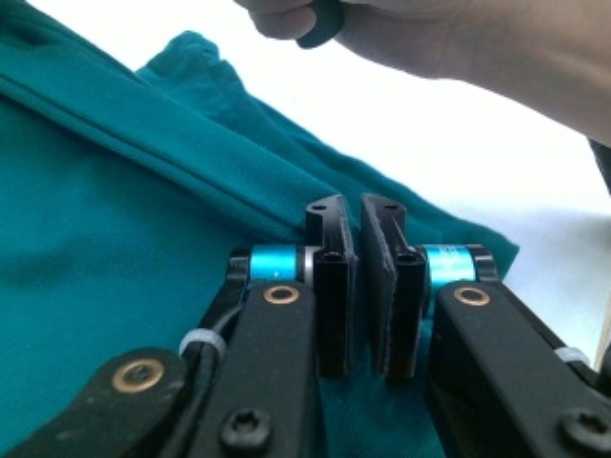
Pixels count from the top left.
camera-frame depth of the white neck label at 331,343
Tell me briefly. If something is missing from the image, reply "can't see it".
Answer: can't see it
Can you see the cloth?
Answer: Yep
